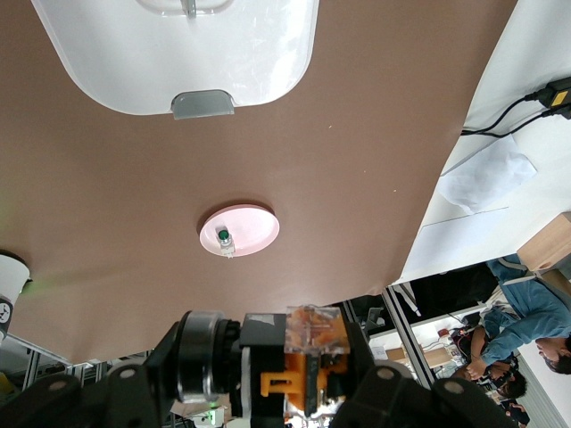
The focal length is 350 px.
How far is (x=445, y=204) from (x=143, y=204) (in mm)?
764

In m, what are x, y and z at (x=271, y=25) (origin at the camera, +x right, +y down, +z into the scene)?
(-0.015, -0.177, 0.316)

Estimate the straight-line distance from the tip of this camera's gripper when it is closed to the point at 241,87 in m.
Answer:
0.278

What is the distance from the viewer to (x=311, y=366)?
0.119 metres

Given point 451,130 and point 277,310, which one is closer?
point 451,130

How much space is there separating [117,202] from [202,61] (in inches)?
16.61

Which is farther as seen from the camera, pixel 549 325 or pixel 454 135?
pixel 549 325

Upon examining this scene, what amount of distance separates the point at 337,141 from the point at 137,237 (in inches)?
18.36

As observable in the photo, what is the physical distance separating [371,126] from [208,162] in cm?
31.1

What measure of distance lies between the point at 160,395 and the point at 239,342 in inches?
1.23

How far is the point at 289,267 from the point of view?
1004mm

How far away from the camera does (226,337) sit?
13.1 cm

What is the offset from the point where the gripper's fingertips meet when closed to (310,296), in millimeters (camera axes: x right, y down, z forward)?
(88, 209, 1029)

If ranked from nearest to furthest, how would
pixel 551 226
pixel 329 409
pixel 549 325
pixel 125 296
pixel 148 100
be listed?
pixel 329 409
pixel 148 100
pixel 125 296
pixel 551 226
pixel 549 325

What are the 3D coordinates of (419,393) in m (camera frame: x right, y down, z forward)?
(0.042, 0.056, 0.109)

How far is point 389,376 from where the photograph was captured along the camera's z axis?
0.110m

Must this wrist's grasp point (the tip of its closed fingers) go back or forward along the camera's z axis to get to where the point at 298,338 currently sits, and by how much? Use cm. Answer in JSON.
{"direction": "back", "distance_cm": 3.8}

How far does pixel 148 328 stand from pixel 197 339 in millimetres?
1099

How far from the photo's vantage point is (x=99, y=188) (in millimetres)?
613

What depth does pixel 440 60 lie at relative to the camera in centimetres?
57.1

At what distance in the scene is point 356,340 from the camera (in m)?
0.137

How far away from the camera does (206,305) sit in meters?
1.064

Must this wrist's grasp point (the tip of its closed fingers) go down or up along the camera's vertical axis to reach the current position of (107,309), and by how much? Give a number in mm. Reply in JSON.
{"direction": "down", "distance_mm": 192}

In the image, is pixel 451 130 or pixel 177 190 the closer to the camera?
pixel 177 190

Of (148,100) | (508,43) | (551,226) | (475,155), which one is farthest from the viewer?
(551,226)

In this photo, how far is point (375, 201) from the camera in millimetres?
845

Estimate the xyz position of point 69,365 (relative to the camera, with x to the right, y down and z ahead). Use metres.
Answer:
(-0.753, 0.506, 1.176)
